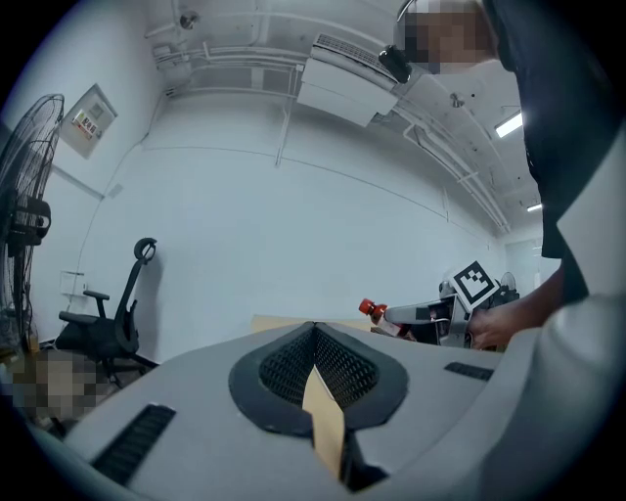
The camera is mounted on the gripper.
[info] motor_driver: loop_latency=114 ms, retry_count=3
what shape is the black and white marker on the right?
it's a square, tilted to one side.
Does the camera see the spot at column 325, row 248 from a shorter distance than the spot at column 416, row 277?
yes
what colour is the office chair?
black
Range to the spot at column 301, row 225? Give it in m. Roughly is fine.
1.2
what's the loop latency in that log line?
114 ms
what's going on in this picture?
it's a fisheye view from a gripper in a white-walled room, with a person in dark clothes standing on the right holding a device with a square marker on it, and a chair and a fan on the left.
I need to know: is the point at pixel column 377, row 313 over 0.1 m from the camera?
yes
